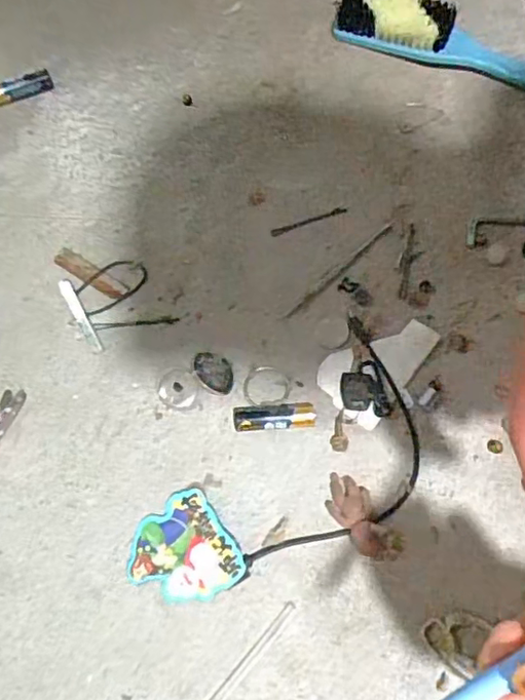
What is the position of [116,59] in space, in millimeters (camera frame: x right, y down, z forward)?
(-119, -237, 483)

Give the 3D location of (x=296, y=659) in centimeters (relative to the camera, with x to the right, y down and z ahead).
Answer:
(1.9, 17.0, 33.6)

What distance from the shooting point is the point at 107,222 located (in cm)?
42.8

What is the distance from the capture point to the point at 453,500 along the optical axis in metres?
0.361

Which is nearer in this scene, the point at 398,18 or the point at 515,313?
the point at 515,313

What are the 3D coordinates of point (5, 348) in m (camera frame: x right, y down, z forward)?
(-0.170, -0.001, 0.401)

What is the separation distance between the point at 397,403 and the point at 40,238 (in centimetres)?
27.0

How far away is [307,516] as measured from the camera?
35.9 cm

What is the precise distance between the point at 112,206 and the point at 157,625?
0.277 metres

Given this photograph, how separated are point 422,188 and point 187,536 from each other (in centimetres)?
28.6

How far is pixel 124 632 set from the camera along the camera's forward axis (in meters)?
0.343

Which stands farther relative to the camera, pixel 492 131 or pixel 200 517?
pixel 492 131

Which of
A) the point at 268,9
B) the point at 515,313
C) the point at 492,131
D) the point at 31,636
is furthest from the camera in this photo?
the point at 268,9

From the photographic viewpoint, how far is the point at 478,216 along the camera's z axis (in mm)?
417

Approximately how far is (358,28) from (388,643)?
17.00 inches

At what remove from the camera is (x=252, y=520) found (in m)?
0.359

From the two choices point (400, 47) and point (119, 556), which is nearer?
point (119, 556)

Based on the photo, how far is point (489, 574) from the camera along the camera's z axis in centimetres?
34.5

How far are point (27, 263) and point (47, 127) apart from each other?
0.119 m

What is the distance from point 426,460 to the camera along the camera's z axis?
0.369 meters

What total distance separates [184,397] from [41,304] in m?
0.119

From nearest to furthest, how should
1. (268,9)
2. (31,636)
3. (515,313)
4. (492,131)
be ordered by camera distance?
(31,636), (515,313), (492,131), (268,9)

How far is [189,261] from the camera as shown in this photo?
1.365 feet
